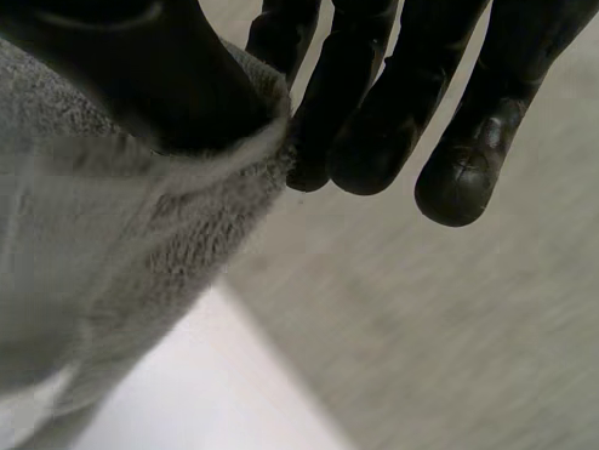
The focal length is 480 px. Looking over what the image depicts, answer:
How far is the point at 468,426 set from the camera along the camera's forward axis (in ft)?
2.16

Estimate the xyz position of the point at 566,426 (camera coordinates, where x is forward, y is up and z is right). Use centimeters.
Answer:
(62.7, -26.9, 35.6)

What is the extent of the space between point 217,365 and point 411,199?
34.1 cm

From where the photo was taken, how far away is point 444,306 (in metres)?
0.66

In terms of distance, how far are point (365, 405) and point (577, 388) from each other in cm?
28.5

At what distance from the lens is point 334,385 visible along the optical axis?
0.70 metres

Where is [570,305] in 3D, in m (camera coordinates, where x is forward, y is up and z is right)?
(0.621, -0.105, 0.356)

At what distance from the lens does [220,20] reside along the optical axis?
730 millimetres

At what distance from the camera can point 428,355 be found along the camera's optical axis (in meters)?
0.67

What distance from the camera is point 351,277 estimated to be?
0.69 m

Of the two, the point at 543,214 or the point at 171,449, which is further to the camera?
the point at 543,214

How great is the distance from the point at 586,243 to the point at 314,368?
0.41 metres

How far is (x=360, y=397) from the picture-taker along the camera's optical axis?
695mm

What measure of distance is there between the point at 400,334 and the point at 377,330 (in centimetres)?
3.3

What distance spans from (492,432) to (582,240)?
0.29 meters

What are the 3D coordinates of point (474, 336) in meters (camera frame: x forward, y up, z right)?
(0.653, -0.154, 0.241)

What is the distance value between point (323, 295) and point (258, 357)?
0.421ft

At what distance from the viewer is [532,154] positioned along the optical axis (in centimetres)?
62.6

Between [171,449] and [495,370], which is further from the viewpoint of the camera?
[495,370]

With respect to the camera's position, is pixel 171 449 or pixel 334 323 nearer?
pixel 171 449

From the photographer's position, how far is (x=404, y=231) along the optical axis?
671 millimetres
